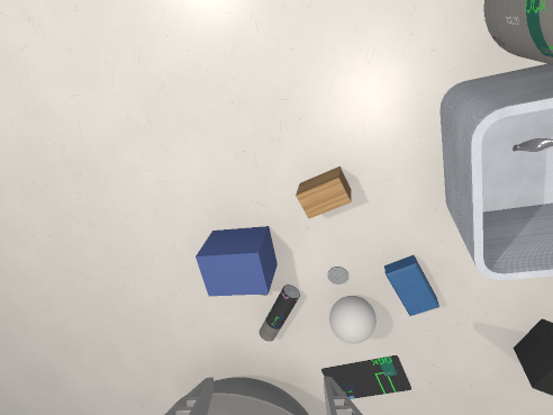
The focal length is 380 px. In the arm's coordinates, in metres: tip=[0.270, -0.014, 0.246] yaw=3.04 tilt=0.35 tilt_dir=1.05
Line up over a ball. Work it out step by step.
Ball: at (352, 319)
Going straight down, the gripper lands at: (313, 188)
Gap right in the picture ≈ 0.036 m
Gap up in the picture ≈ -0.117 m
Picture right, in the arm's axes = (cos(yaw), sin(yaw)) = (cos(3.04), sin(3.04)) = (-0.995, 0.101)
Picture up, in the arm's axes = (-sin(yaw), cos(yaw)) = (-0.101, -0.995)
Move = gap right · picture right + gap up · picture up = 0.036 · (-0.995, 0.101) + (-0.117) · (-0.101, -0.995) = (-0.024, 0.120) m
Target = tip + move = (0.270, -0.014) + (-0.024, 0.120) = (0.246, 0.106) m
Distance to move = √((-0.024)² + 0.120²) = 0.122 m
Lined up before moving (within 0.02 m)? 0.122 ≥ 0.02, so no
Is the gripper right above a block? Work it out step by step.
Block: at (324, 192)
Going straight down, the gripper lands at: (313, 188)
Gap right in the picture ≈ 0.008 m
Gap up in the picture ≈ -0.002 m
Picture right, in the arm's axes = (cos(yaw), sin(yaw)) = (cos(3.04), sin(3.04)) = (-0.995, 0.101)
Picture up, in the arm's axes = (-sin(yaw), cos(yaw)) = (-0.101, -0.995)
Move = gap right · picture right + gap up · picture up = 0.008 · (-0.995, 0.101) + (-0.002) · (-0.101, -0.995) = (-0.008, 0.003) m
Target = tip + move = (0.270, -0.014) + (-0.008, 0.003) = (0.262, -0.011) m
Distance to move = √((-0.008)² + 0.003²) = 0.009 m
Lined up (within 0.02 m)? 0.009 < 0.02, so yes
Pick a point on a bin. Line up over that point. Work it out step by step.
Bin: at (552, 185)
Going straight down, the gripper lands at: (313, 188)
Gap right in the picture ≈ 0.178 m
Gap up in the picture ≈ 0.002 m
Picture right, in the arm's axes = (cos(yaw), sin(yaw)) = (cos(3.04), sin(3.04)) = (-0.995, 0.101)
Picture up, in the arm's axes = (-sin(yaw), cos(yaw)) = (-0.101, -0.995)
Move = gap right · picture right + gap up · picture up = 0.178 · (-0.995, 0.101) + 0.002 · (-0.101, -0.995) = (-0.177, 0.016) m
Target = tip + move = (0.270, -0.014) + (-0.177, 0.016) = (0.093, 0.002) m
Distance to move = √((-0.177)² + 0.016²) = 0.178 m
Lined up before moving (within 0.02 m)? 0.178 ≥ 0.02, so no
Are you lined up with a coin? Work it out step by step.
Coin: at (337, 274)
Going straight down, the gripper lands at: (313, 188)
Gap right in the picture ≈ 0.022 m
Gap up in the picture ≈ -0.096 m
Picture right, in the arm's axes = (cos(yaw), sin(yaw)) = (cos(3.04), sin(3.04)) = (-0.995, 0.101)
Picture up, in the arm's axes = (-sin(yaw), cos(yaw)) = (-0.101, -0.995)
Move = gap right · picture right + gap up · picture up = 0.022 · (-0.995, 0.101) + (-0.096) · (-0.101, -0.995) = (-0.012, 0.098) m
Target = tip + move = (0.270, -0.014) + (-0.012, 0.098) = (0.258, 0.084) m
Distance to move = √((-0.012)² + 0.098²) = 0.099 m
Lined up (within 0.02 m)? 0.099 ≥ 0.02, so no
